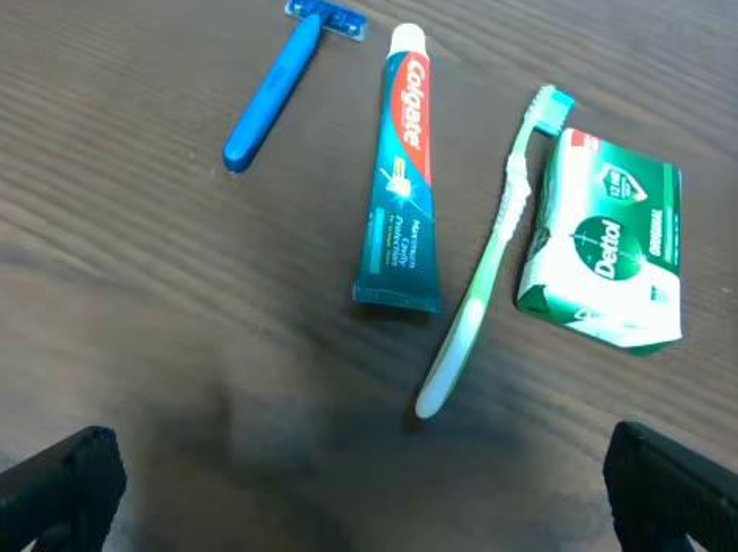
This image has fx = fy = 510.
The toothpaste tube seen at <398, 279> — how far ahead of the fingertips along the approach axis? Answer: 0.102 m from the fingertips.
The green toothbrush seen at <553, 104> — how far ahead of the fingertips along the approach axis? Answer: 0.194 m from the fingertips.
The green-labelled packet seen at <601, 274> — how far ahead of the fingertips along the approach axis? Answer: 0.097 m from the fingertips.
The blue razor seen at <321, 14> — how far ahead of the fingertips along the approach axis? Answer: 0.216 m from the fingertips.
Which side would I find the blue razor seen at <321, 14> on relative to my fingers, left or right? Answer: That's left.
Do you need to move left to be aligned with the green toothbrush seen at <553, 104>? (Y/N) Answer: N
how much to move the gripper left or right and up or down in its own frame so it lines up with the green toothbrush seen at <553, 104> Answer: Go 0.101 m to the right and 0.035 m up.
